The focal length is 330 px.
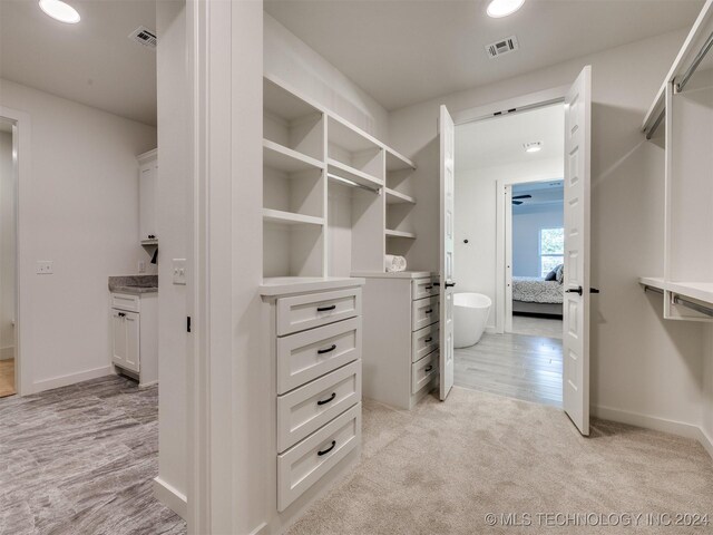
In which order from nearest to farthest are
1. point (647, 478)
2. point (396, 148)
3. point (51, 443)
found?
point (647, 478), point (51, 443), point (396, 148)

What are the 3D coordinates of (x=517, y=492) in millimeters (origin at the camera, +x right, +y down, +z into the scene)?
(780, 1087, 1604)

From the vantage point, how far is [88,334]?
10.5ft

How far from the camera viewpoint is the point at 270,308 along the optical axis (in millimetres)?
1346

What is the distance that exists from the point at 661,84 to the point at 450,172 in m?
1.47

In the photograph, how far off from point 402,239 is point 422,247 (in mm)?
224

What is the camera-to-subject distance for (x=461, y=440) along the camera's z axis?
2068mm

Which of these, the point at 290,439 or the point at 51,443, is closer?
the point at 290,439

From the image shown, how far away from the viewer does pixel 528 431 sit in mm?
2180

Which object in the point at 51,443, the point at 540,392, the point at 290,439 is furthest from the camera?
the point at 540,392

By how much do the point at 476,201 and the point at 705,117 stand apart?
151 inches

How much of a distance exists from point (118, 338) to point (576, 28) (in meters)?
4.53

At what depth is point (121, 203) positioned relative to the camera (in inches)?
136

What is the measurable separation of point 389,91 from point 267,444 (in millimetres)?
2926

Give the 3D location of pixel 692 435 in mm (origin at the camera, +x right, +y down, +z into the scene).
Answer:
(2159, 1078, 2129)

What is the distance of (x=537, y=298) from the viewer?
658 cm

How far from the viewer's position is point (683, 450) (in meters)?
1.97

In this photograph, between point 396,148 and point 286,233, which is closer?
point 286,233

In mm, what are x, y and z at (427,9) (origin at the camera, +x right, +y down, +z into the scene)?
(434, -1581, 2031)

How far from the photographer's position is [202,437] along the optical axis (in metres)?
1.17

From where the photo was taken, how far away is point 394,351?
2.58 m

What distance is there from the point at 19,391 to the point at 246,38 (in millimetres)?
3434

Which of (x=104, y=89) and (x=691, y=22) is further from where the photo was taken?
(x=104, y=89)
